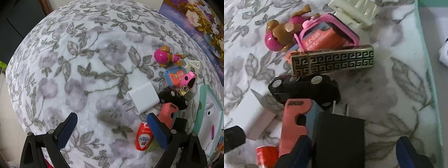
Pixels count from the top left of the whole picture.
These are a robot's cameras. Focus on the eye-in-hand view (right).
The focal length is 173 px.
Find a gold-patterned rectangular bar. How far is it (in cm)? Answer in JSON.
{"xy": [334, 62], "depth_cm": 15.4}
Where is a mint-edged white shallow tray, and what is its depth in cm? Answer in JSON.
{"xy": [431, 75], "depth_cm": 12.7}
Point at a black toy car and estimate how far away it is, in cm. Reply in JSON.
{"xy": [304, 89], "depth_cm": 15.1}
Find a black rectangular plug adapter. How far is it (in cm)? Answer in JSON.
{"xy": [339, 149], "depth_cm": 11.9}
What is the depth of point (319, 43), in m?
0.18
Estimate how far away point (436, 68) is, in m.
0.15
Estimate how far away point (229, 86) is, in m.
0.22
